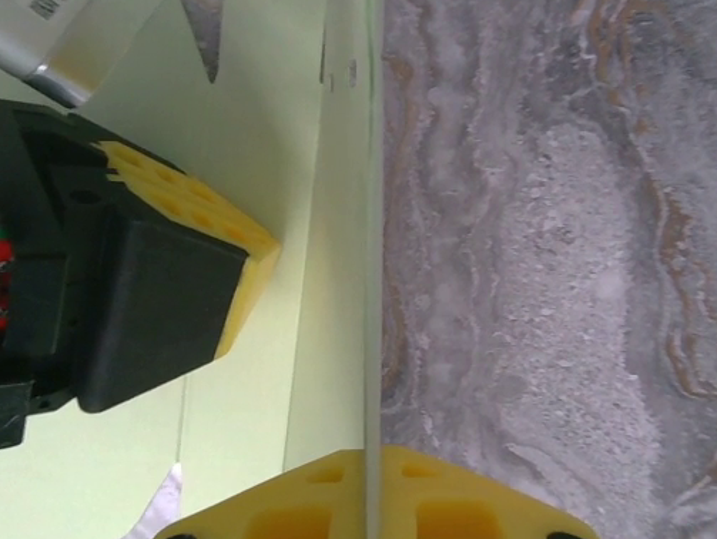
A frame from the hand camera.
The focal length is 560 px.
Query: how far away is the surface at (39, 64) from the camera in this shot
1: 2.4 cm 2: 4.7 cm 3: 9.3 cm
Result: 3
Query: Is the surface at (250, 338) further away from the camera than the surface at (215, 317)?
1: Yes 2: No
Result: 1
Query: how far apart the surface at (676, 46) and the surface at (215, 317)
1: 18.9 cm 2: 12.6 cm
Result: 1
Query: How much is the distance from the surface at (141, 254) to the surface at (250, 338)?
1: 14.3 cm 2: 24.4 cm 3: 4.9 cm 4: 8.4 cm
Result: 4
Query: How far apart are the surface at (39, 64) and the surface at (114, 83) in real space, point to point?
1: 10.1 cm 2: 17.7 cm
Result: 1
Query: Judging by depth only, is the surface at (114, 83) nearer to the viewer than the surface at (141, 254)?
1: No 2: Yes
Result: 1
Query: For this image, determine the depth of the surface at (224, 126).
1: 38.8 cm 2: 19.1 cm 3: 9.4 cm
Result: 2
